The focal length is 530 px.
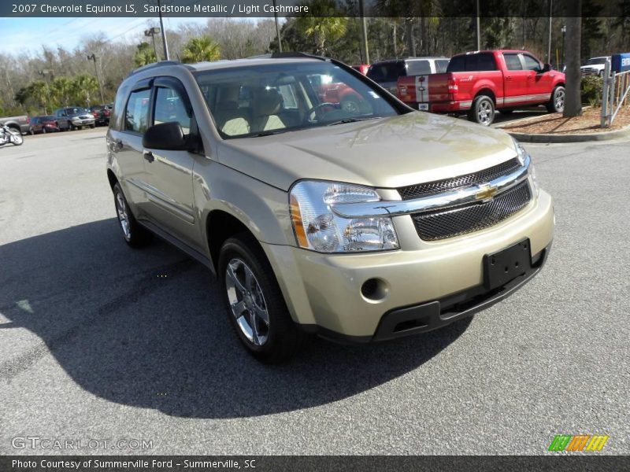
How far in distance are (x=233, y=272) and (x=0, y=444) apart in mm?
1535

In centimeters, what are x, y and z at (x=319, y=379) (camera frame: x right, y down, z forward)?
(3, 84, 311)

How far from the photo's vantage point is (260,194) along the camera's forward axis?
2.92 metres

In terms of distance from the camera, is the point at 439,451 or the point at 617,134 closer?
the point at 439,451

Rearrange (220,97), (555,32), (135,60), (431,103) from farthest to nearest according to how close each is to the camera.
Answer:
(555,32)
(135,60)
(431,103)
(220,97)

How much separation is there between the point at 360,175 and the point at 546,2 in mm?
72057

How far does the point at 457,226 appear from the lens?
2.74 metres

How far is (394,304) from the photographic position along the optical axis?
102 inches

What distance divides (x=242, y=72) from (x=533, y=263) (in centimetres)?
253

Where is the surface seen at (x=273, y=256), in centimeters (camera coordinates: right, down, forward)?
(-22, 11, 284)

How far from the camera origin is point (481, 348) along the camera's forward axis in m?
3.25

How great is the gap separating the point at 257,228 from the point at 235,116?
1.17m

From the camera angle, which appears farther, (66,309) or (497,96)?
(497,96)

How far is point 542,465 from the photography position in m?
2.28

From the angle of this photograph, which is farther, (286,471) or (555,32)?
(555,32)

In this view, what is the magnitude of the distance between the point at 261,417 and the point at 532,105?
1405 cm

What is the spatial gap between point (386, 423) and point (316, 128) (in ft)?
6.60

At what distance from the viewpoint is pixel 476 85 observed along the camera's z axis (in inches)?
503

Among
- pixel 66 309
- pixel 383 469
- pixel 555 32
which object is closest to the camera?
pixel 383 469

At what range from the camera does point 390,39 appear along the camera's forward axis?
7650cm

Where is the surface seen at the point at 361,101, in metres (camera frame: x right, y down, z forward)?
(0.37, -1.08, 4.25)

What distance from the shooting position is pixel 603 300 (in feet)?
12.1

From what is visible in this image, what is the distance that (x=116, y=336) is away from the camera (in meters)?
3.90
